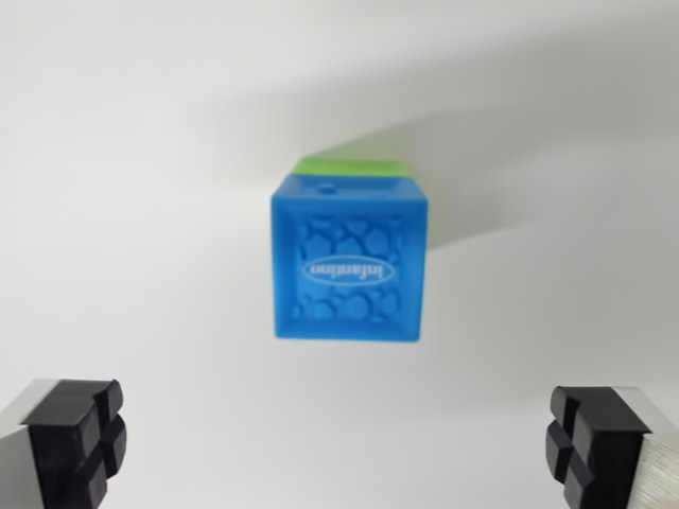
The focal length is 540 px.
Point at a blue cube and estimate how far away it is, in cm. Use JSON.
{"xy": [347, 217], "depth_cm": 18.4}
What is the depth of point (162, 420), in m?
0.33
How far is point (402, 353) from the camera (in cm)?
31.6
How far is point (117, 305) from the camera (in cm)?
31.0
